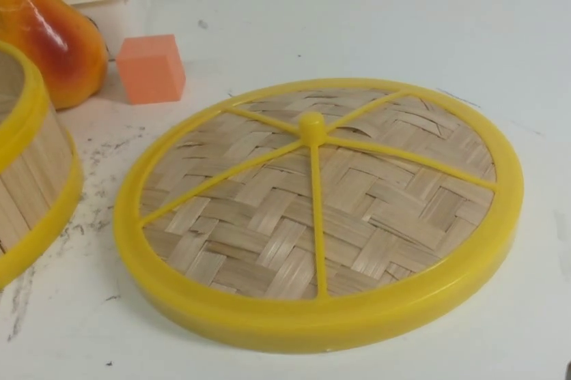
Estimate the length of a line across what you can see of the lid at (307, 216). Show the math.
True size: about 21.1 cm
Opposite edges: (117, 243), (522, 187)
Size in the image = sqrt((522 - 117)^2 + (243 - 187)^2) = 409 px
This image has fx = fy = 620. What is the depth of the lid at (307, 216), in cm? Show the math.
Distance from the camera = focal length * true size / size in the image = 620 * 21.1 / 409 = 32.0 cm
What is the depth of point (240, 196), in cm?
32.0
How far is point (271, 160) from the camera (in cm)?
33.5
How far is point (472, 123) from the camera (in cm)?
35.9
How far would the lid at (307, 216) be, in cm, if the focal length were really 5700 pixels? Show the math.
Distance from the camera = focal length * true size / size in the image = 5700 * 21.1 / 409 = 294.1 cm
